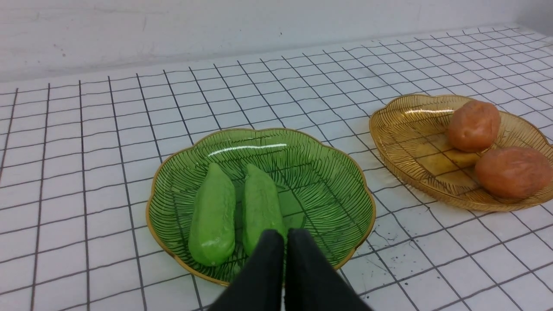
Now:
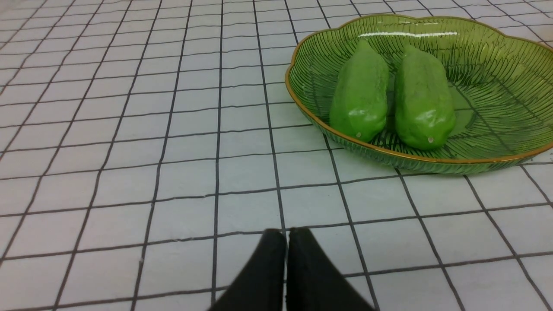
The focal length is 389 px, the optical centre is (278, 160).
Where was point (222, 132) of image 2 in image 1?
[90, 269]
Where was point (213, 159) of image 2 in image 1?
[84, 304]
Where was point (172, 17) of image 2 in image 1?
[27, 130]
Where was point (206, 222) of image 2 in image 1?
out of view
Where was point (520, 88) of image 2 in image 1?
[338, 186]
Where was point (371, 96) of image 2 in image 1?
[220, 228]
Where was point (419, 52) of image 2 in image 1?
[258, 173]
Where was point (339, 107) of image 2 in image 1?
[195, 239]
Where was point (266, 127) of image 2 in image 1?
[133, 256]
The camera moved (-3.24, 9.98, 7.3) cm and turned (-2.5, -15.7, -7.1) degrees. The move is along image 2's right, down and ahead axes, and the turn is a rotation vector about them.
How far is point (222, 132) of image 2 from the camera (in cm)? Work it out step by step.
Same point in image 1: (90, 269)
Lens distortion: small
Corrected for the turn = (90, 269) rotated by (2.5, 15.7, 7.1) degrees = (200, 227)
Parallax in y = 227 - 132 = 95 px
Pixels from centre = 227 - 160 = 67 px
Depth = (focal length × move down - pixels from centre × move ahead) / parallax = (389 × 9.98 - 67 × 7.3) / 95 = (3882.22 - 489.1) / 95 = 3393.12 / 95 = 35.7 cm
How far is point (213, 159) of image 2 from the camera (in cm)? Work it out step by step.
Same point in image 1: (84, 304)
Lens distortion: small
Corrected for the turn = (84, 304) rotated by (2.5, 15.7, 7.1) degrees = (192, 256)
Parallax in y = 256 - 159 = 97 px
Pixels from centre = 256 - 160 = 96 px
Depth = (focal length × move down - pixels from centre × move ahead) / parallax = (389 × 9.98 - 96 × 7.3) / 97 = (3882.22 - 700.8) / 97 = 3181.42 / 97 = 32.8 cm
